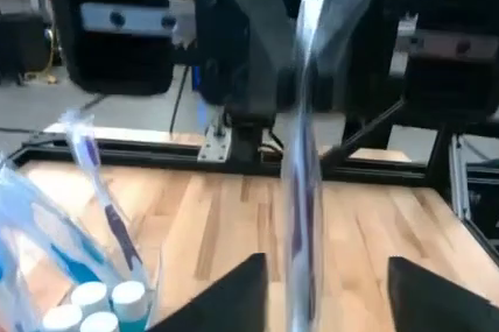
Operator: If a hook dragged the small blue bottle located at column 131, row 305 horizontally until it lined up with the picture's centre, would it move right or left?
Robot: right
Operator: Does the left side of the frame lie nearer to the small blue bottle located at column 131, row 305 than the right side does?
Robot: yes
